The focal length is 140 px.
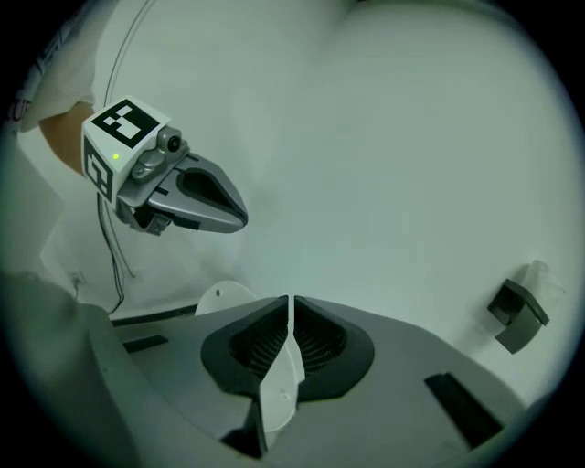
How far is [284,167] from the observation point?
23.59 inches

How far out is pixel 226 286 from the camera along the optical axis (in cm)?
30.9

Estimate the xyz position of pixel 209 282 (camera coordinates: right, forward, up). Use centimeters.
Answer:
(-54.1, 78.9, -33.2)

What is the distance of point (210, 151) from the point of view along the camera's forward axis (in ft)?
1.473

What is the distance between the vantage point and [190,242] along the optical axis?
1.895 feet

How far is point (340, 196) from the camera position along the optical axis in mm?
448

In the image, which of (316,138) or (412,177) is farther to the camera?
(316,138)

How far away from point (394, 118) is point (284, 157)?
46.5cm

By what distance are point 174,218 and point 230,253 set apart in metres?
0.757

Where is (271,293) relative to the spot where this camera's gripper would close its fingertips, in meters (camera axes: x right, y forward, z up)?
(-0.103, 0.568, -0.268)

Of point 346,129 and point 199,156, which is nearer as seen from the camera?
point 199,156

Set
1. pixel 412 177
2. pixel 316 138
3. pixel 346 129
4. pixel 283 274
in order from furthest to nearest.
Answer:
1. pixel 283 274
2. pixel 316 138
3. pixel 346 129
4. pixel 412 177

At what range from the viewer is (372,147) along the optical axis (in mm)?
366

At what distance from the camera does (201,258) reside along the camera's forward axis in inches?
26.07

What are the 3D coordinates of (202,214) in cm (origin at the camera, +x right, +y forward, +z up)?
(-8.7, 11.8, 1.7)

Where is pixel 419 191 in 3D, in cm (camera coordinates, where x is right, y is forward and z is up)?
(34.6, 29.3, 11.1)

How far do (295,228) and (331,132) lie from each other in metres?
0.405

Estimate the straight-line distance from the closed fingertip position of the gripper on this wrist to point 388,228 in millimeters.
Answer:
382

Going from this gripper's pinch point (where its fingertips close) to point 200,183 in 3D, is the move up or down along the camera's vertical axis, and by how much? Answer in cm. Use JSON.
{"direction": "up", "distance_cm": 11.4}

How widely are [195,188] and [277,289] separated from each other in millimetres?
608

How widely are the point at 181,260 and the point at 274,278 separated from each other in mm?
486

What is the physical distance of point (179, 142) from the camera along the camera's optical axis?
0.106 m

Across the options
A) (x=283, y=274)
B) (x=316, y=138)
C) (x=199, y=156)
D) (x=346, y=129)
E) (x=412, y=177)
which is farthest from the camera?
(x=283, y=274)

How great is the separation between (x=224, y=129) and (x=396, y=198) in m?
0.649

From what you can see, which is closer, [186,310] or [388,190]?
[388,190]

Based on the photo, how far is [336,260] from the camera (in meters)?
0.462

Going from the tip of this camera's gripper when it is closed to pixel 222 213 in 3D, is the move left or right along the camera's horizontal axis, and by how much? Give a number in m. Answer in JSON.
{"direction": "left", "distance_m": 0.067}
